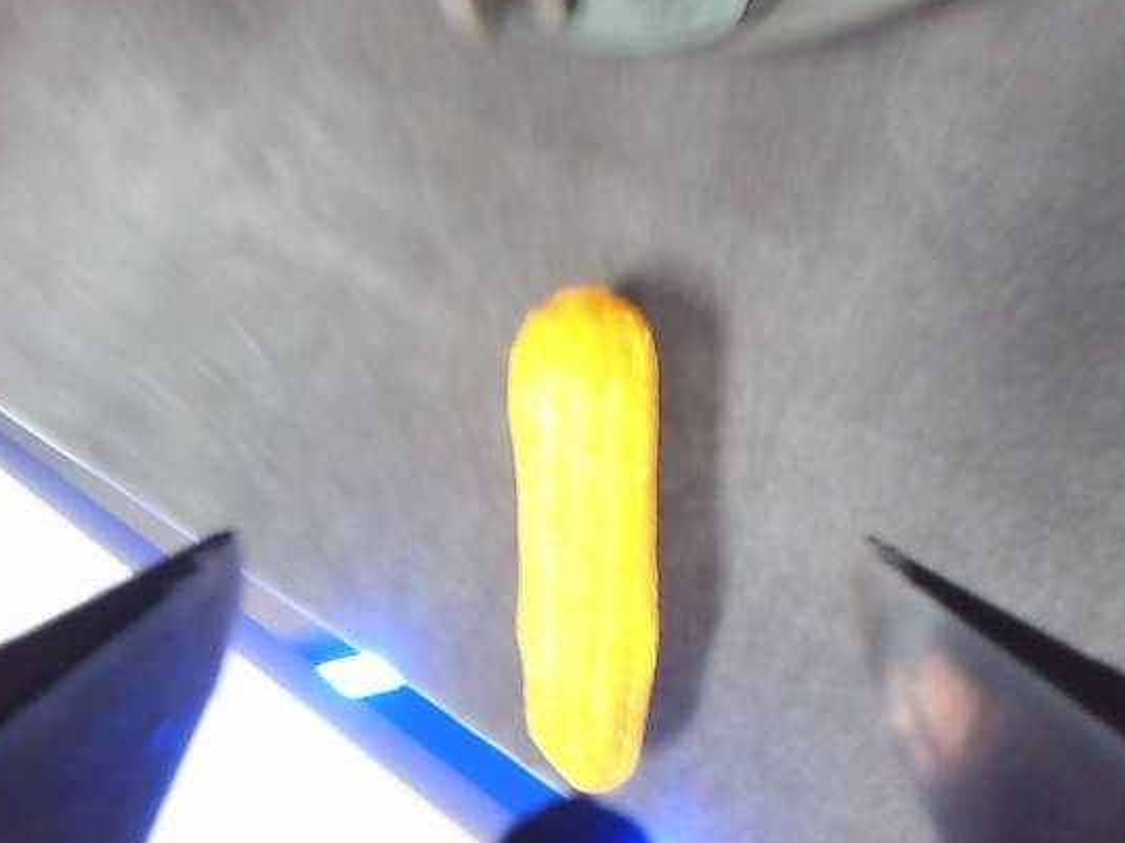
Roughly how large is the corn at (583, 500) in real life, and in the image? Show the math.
Physical size ≈ 13.8 cm
Endpoints: (583, 286), (583, 789)
Size in the image = 789 - 286 = 503 px
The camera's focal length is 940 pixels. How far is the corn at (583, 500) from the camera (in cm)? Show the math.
Distance from the camera = focal length · physical size / size in the image = 940 · 13.8 / 503 = 25.8 cm
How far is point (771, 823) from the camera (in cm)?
25.9
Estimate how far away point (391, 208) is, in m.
0.322
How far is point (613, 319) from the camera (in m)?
0.252
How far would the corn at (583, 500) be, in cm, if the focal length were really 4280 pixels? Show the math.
Distance from the camera = focal length · physical size / size in the image = 4280 · 13.8 / 503 = 117.4 cm
